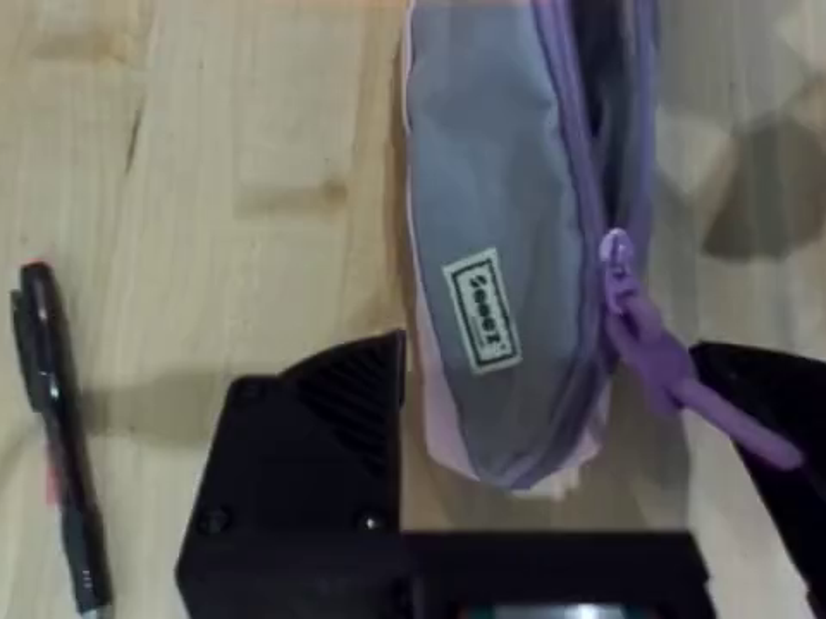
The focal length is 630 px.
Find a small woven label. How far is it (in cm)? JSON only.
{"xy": [482, 310], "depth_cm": 21.0}
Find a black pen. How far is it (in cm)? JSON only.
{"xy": [54, 437], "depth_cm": 22.6}
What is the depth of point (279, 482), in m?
0.11
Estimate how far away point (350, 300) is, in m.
0.26
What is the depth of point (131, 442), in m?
0.24
